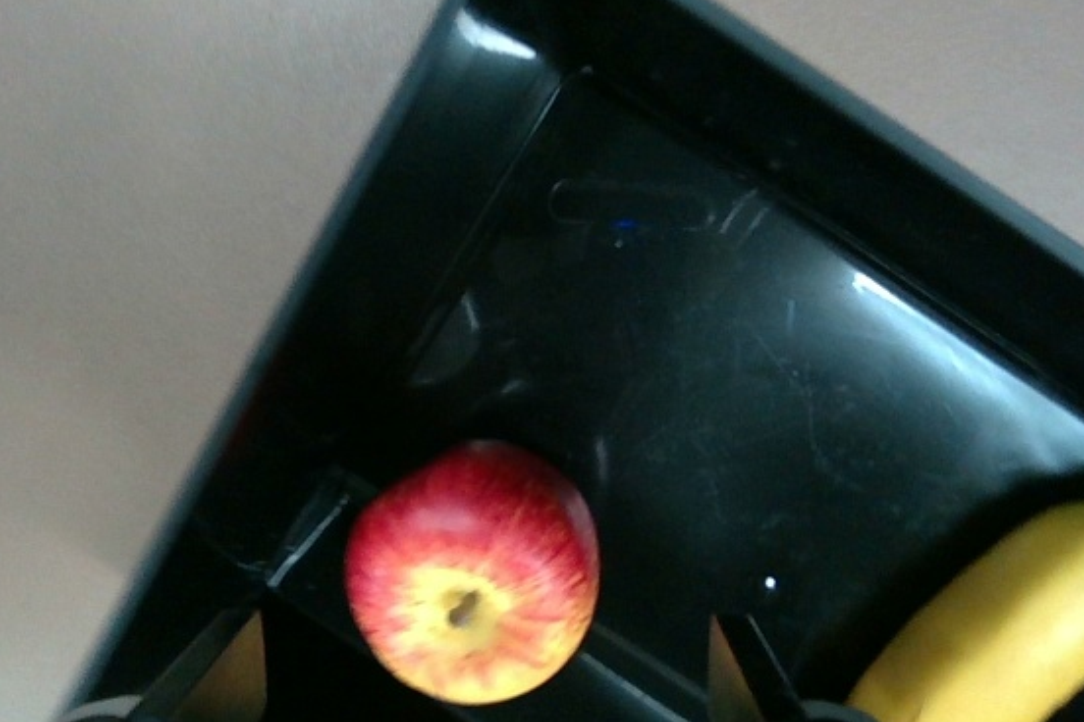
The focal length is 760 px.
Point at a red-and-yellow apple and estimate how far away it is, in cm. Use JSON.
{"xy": [472, 573], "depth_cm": 20.3}
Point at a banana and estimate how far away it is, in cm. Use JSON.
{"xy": [1022, 628], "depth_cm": 21.6}
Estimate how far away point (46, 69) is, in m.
0.26
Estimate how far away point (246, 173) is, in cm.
25.9
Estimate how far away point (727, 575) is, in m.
0.27
